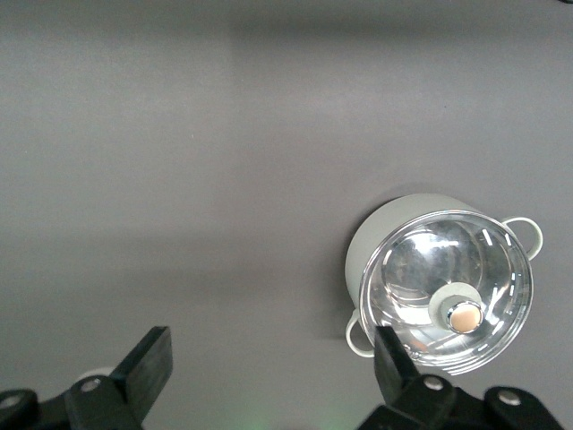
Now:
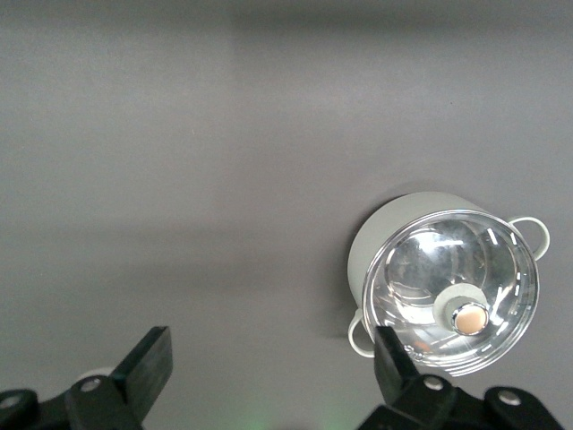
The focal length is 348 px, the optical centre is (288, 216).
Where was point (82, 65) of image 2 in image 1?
[84, 72]
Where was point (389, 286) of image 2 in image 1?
[387, 287]
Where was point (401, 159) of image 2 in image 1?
[397, 161]
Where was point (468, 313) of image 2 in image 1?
[463, 311]
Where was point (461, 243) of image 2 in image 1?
[456, 243]
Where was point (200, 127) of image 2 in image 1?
[200, 132]
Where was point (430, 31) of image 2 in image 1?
[423, 37]
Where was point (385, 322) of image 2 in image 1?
[382, 323]
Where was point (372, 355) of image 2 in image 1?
[370, 355]
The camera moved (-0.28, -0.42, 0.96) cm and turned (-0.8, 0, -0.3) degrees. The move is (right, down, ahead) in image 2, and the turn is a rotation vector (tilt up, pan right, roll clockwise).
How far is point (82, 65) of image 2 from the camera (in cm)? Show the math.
Same point in image 1: (84, 72)
Lens distortion: small
With the camera's turn undone = (84, 72) rotated by (0.8, 0, 0.3) degrees = (84, 65)
Shift in x = 84 - 82 = 2 px, too small to triangulate
Depth: about 51.8 cm
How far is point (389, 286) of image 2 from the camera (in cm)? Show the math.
Same point in image 1: (387, 287)
Lens distortion: small
With the camera's turn undone = (387, 287) rotated by (0.8, 0, 0.3) degrees = (386, 282)
Shift in y = 282 - 286 = -4 px, too small to triangulate
Depth: about 56.8 cm
